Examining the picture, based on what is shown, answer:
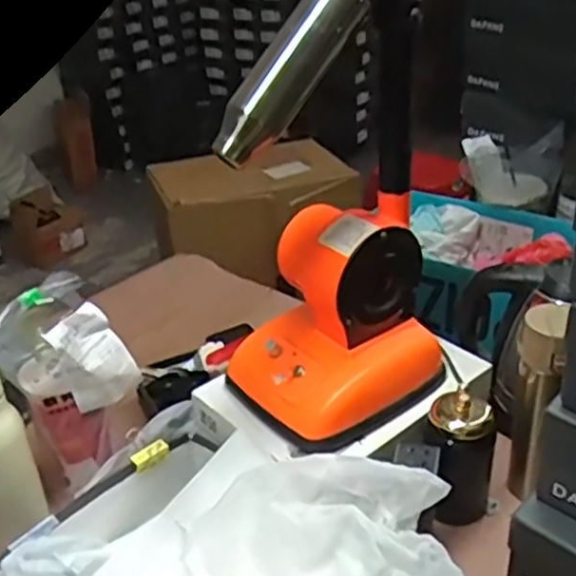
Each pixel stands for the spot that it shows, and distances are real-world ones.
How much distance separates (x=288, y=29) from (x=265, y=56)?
0.030 m

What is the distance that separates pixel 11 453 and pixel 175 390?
22.0cm

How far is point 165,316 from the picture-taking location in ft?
4.061

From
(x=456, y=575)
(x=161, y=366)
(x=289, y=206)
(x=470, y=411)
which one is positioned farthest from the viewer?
(x=289, y=206)

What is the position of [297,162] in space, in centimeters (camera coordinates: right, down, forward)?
(2.4, -32.4, 185.6)

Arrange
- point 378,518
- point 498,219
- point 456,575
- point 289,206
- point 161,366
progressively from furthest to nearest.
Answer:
point 289,206 > point 498,219 > point 161,366 > point 378,518 > point 456,575

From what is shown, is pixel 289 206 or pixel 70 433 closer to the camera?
pixel 70 433

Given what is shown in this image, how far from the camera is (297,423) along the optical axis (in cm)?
75.7

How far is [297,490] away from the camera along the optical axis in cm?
68.0

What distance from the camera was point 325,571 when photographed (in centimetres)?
61.5

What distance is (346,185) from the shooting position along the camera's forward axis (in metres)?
1.706

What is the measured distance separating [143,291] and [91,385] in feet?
1.591

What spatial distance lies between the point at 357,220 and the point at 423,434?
0.794ft

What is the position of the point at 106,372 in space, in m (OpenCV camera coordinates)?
(-0.194, 0.090, 0.786)

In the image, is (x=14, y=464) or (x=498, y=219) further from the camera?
(x=498, y=219)

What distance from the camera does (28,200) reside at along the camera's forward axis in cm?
269.4

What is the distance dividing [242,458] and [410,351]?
22.9cm

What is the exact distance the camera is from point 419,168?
6.600 feet

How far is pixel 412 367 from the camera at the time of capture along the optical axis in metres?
0.849

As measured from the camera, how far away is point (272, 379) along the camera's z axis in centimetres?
79.1

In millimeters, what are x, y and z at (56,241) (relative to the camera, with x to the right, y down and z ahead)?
(-843, -168, 2679)

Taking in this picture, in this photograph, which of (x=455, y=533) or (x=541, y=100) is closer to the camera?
(x=455, y=533)

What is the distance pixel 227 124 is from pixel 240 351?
30.9 cm
